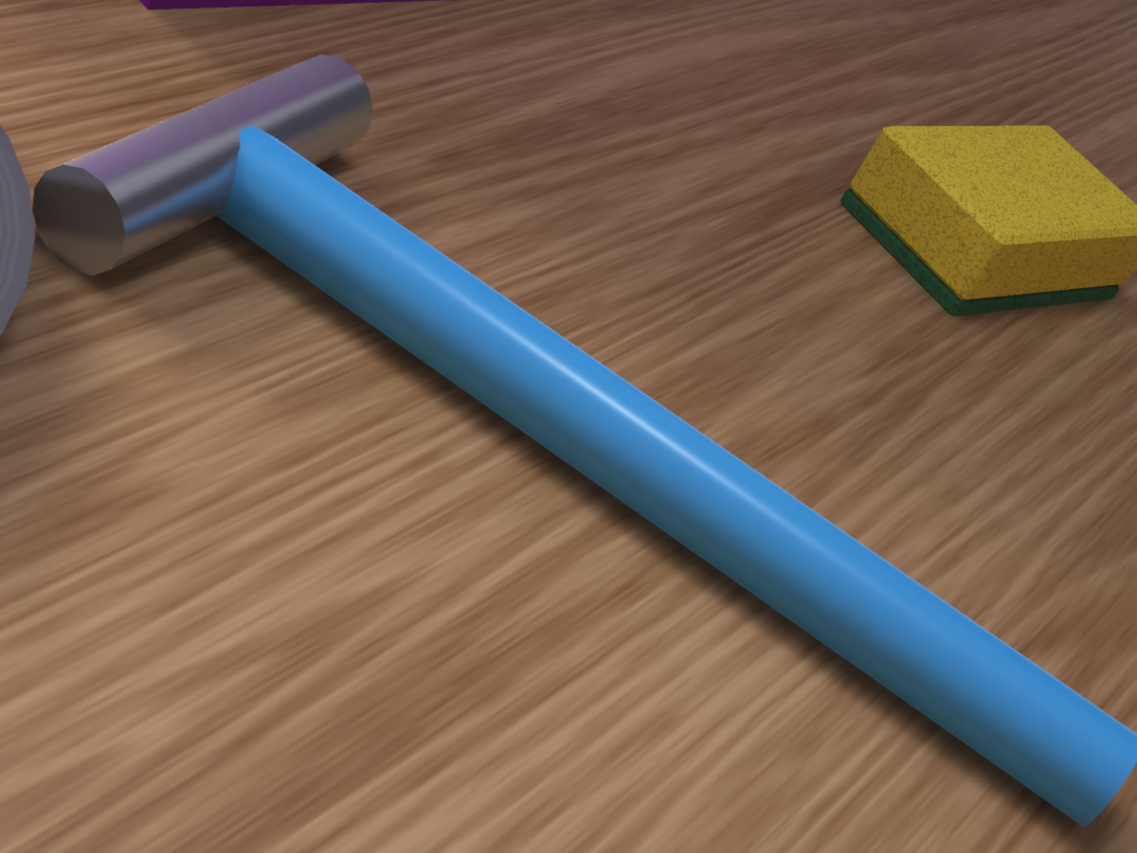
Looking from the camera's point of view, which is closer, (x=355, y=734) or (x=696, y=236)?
(x=355, y=734)

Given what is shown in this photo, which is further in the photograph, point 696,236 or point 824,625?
point 696,236

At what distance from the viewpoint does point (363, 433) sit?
45.8 cm

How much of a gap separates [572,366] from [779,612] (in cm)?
7.8

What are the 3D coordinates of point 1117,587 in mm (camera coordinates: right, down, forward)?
(154, 45, 544)

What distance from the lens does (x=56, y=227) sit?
1.495 feet

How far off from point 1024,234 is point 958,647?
21.1 centimetres

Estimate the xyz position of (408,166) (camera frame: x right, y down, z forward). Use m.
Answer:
(-0.046, -0.075, 0.559)

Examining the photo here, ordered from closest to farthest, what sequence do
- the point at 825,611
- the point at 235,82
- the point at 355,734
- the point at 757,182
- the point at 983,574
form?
the point at 355,734
the point at 825,611
the point at 983,574
the point at 235,82
the point at 757,182

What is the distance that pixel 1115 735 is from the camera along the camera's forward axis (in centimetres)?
44.5

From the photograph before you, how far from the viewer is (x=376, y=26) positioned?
2.023ft

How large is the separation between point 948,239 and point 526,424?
21.1 cm

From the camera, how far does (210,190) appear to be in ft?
1.556

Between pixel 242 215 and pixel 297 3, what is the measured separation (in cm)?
14.3

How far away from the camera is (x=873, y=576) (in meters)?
0.454

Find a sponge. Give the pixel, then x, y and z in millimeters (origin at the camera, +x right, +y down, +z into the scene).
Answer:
(995, 216), at (136, -67, 620)

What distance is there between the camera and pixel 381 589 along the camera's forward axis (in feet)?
1.376

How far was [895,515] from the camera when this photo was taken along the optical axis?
1.724 ft
